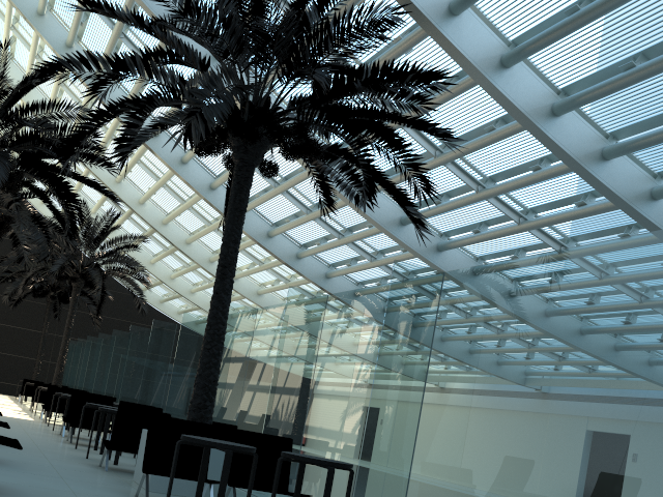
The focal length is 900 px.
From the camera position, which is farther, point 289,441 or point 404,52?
point 404,52

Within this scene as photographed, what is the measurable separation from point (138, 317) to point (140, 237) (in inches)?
487

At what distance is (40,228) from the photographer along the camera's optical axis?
20885 millimetres

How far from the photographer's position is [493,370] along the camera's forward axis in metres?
7.14

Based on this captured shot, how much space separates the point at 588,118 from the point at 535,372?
6.97m

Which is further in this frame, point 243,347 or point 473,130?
point 473,130

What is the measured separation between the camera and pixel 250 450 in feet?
25.5

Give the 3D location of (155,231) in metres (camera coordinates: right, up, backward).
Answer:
(-5.61, 0.53, -28.89)

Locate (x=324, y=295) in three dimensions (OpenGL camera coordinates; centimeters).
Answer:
(-8, -58, -1091)

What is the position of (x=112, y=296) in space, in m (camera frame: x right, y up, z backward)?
(-9.88, -2.17, -40.35)

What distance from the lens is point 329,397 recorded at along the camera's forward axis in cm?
1011

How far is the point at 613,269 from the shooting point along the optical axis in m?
6.12

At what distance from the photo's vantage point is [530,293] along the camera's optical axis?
6.95m

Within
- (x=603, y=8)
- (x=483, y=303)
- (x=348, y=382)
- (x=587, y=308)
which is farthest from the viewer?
(x=603, y=8)

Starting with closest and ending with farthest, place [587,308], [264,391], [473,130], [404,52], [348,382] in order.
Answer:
[587,308]
[348,382]
[264,391]
[404,52]
[473,130]

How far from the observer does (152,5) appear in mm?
16867

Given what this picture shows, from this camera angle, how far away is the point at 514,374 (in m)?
6.86

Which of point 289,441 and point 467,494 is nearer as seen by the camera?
point 467,494

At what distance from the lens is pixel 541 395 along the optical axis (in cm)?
648

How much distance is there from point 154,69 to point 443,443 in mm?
5959

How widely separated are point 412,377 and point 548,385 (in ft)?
6.05

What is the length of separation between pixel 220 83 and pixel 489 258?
1013cm

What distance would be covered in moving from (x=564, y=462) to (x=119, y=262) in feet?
81.9
